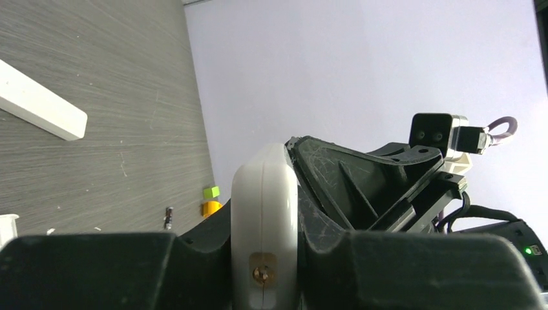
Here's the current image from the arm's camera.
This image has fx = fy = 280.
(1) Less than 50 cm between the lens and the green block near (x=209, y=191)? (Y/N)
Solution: N
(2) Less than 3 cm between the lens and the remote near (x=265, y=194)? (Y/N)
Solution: N
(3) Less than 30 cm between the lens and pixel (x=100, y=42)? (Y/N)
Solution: N
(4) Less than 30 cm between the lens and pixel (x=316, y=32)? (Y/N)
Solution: N
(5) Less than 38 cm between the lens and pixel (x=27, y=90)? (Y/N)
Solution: Y
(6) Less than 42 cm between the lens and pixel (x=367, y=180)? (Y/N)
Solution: Y
